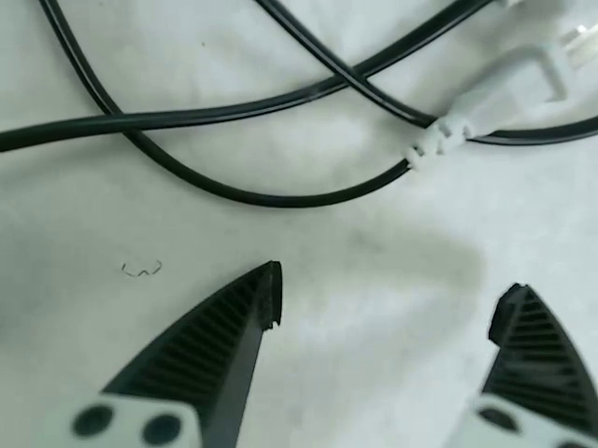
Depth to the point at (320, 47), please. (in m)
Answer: 0.10 m
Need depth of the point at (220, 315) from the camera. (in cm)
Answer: 10 cm
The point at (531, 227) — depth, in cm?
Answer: 12 cm
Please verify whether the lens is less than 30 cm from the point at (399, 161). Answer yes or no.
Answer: yes
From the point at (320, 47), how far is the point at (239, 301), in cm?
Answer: 6 cm
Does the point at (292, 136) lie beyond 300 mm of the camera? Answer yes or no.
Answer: no
